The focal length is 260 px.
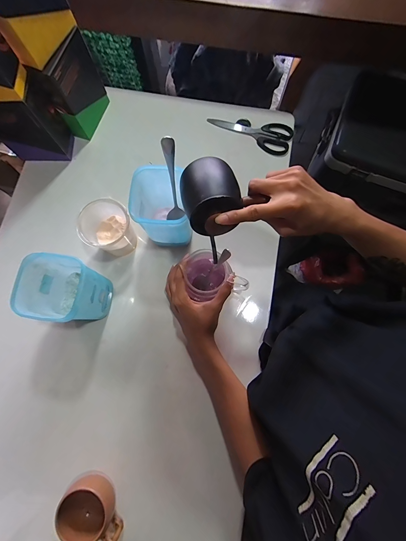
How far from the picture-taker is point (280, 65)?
724 millimetres

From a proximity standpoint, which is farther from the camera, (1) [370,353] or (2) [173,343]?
(2) [173,343]

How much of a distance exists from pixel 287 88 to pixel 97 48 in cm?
72.3

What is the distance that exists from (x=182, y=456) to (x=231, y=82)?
0.914m

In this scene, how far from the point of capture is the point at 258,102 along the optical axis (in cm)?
77.8

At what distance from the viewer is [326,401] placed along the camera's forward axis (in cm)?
26.6

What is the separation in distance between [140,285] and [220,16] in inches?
20.61

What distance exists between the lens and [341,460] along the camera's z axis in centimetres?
21.9

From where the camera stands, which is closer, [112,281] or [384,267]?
[384,267]

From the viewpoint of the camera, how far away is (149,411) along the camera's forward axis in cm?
46.7

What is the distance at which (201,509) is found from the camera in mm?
436

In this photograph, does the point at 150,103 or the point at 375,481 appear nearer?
the point at 375,481

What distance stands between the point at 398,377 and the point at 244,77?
81.0cm

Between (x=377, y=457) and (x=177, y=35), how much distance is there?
2.425 feet

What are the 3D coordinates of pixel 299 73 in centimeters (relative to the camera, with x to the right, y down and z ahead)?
(33.5, -68.4, 89.1)

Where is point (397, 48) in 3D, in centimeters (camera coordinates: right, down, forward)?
(35.0, -39.9, 46.2)

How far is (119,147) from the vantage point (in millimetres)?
594

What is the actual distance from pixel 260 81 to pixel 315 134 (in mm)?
452

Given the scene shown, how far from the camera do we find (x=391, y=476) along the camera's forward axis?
18.4cm

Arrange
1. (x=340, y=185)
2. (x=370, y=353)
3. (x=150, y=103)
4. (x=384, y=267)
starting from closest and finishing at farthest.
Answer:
1. (x=370, y=353)
2. (x=384, y=267)
3. (x=150, y=103)
4. (x=340, y=185)

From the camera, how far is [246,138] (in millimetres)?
571

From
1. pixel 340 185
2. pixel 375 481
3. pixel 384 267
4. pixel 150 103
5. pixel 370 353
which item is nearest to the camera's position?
pixel 375 481

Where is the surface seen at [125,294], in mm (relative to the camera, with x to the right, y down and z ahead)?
(-153, 47, 508)
